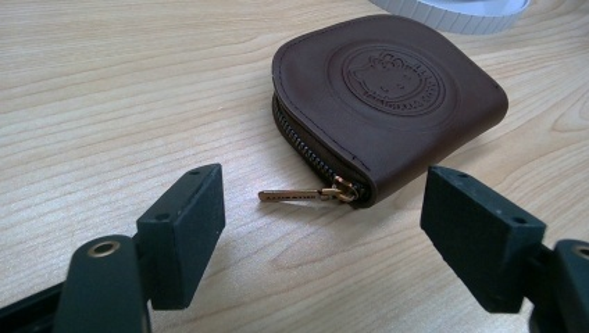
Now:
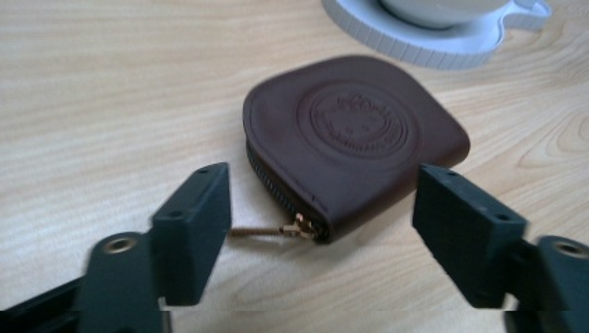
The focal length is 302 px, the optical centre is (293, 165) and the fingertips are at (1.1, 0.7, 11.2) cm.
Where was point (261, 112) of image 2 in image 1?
[291, 71]
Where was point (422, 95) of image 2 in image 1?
[457, 54]
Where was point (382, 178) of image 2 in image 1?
[423, 136]
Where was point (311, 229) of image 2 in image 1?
[352, 191]
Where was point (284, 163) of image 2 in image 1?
[319, 122]
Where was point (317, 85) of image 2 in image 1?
[346, 44]
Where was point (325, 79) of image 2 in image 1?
[355, 39]
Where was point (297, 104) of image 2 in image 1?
[328, 63]
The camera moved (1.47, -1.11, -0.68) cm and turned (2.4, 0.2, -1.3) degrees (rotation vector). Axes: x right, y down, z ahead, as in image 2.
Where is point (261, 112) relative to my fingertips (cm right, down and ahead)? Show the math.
Match in image 1: (291, 71)
Lens distortion: small
Corrected for the turn = (291, 71) rotated by (-2.4, -0.2, 1.3) degrees = (292, 85)
Parallax in x = 292 − 261 = 31 px
Pixels from centre = 292 − 293 = -1 px
Depth = (focal length × move right − pixels from centre × move ahead) ÷ parallax = (302 × 1.47 − (-1) × (-0.68)) ÷ 31 = (443.94 − 0.68) ÷ 31 = 443.26 ÷ 31 = 14.3 cm
Right of the camera = (x − centre x) × depth ÷ focal length = (261 − 293) × 14.3 ÷ 302 = -1.5 cm
Down from the camera = (y − centre y) × depth ÷ focal length = (112 − 165) × 14.3 ÷ 302 = -2.5 cm
Offset = (right, down, depth) − fingertips = (-1.5, -2.5, 14.3) − (1.1, 0.7, 11.2) = (-2.6, -3.2, 3.1) cm
Between the fingers? no
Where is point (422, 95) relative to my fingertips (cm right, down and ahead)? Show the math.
Match in image 1: (457, 54)
Lens distortion: small
Corrected for the turn = (457, 54) rotated by (-2.4, -0.2, 1.3) degrees = (456, 72)
Parallax in x = 456 − 422 = 34 px
Pixels from centre = 456 − 293 = 163 px
Depth = (focal length × move right − pixels from centre × move ahead) ÷ parallax = (302 × 1.47 − 163 × (-0.68)) ÷ 34 = (443.94 − (-110.84)) ÷ 34 = 554.78 ÷ 34 = 16.3 cm
Right of the camera ≈ 7.1 cm
Down from the camera ≈ -3.9 cm
Offset = (right, down, depth) − fingertips = (7.1, -3.9, 16.3) − (1.1, 0.7, 11.2) = (6.0, -4.6, 5.1) cm
Between the fingers? no
